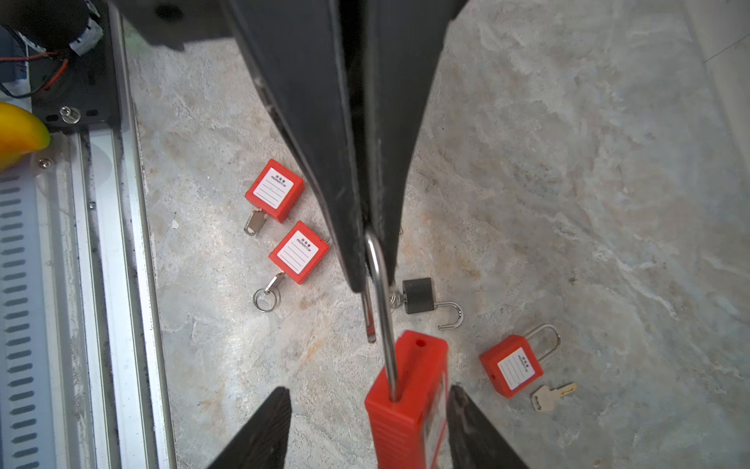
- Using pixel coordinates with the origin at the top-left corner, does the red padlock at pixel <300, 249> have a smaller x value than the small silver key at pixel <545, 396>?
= yes
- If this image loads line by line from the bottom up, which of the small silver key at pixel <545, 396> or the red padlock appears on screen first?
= the small silver key
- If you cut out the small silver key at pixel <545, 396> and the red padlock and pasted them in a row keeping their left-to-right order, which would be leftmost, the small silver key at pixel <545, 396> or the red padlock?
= the red padlock
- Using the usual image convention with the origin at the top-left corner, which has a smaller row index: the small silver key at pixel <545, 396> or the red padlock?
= the red padlock
